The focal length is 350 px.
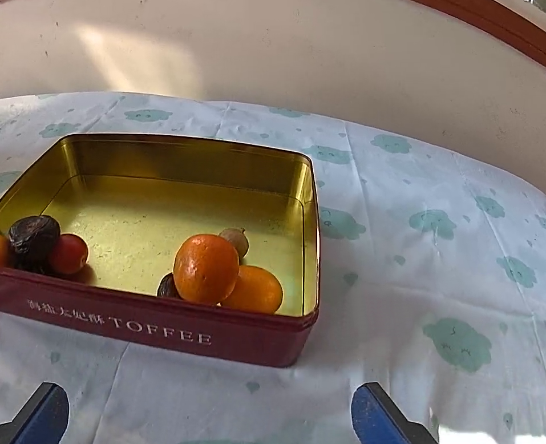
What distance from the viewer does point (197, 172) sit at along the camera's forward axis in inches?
12.88

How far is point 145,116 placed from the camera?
45.3 centimetres

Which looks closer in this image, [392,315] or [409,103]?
[392,315]

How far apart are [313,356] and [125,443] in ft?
0.409

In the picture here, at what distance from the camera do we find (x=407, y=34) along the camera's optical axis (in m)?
0.507

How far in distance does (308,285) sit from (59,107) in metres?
0.490

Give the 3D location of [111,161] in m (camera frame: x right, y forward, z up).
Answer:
(-0.155, 0.318, 0.064)

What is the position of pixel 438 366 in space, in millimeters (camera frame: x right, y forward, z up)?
(122, 216, -94)

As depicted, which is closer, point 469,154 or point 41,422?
point 41,422

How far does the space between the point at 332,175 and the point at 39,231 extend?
291 mm

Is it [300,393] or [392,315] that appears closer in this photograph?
[300,393]

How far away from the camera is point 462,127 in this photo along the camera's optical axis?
58.3cm

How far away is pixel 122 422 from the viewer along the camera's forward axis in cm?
15.5

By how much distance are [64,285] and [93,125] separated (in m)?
0.327

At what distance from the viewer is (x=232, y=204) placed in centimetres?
31.5

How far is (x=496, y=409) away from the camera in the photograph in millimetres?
195

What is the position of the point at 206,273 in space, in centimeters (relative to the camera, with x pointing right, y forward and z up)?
(-3.5, 18.2, -2.7)

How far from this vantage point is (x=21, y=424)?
60 millimetres

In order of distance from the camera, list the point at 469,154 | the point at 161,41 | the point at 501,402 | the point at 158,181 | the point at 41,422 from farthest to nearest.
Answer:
the point at 469,154 → the point at 161,41 → the point at 158,181 → the point at 501,402 → the point at 41,422

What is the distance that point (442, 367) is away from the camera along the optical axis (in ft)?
0.708

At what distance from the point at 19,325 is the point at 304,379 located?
0.195 metres

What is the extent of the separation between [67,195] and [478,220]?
1.492ft

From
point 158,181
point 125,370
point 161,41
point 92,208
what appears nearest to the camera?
point 125,370
